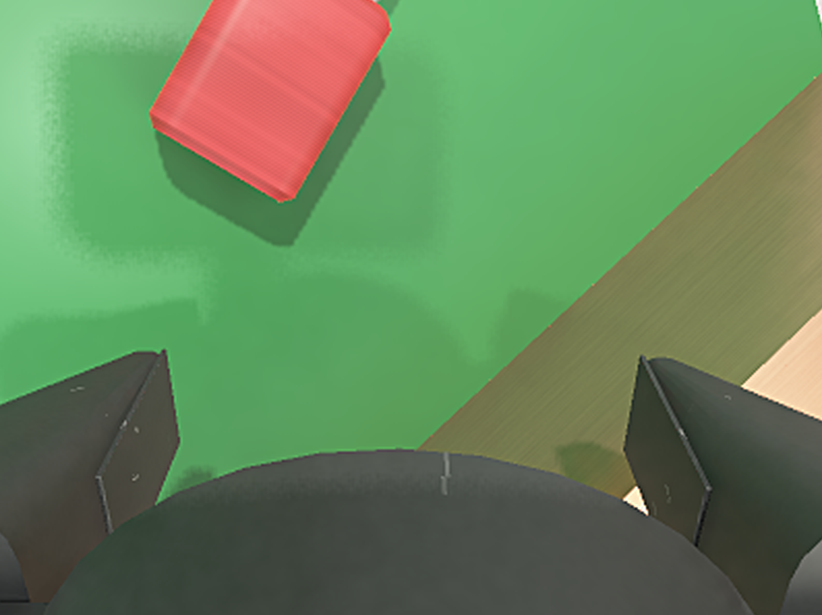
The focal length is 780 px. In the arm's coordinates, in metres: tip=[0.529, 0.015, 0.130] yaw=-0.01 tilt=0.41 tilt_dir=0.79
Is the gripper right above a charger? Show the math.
Charger: pixel (278, 54)
Going straight down, the gripper lands at: (321, 311)
Error right in the image ≈ -0.011 m
Error up in the image ≈ 0.054 m
Image right, in the arm's axes = (cos(yaw), sin(yaw)) = (cos(-0.01), sin(-0.01)) = (1.000, -0.010)
Image up, in the arm's axes = (-sin(yaw), cos(yaw)) = (0.010, 1.000)
Move = error right · image right + error up · image up = -0.011 · (1.000, -0.010) + 0.054 · (0.010, 1.000) = (-0.010, 0.054) m
Goal = tip + move = (0.529, 0.015) + (-0.010, 0.054) = (0.519, 0.069) m
Distance to move = √((-0.010)² + 0.054²) = 0.055 m
Lined up (within 0.02 m)? 0.055 ≥ 0.02, so no
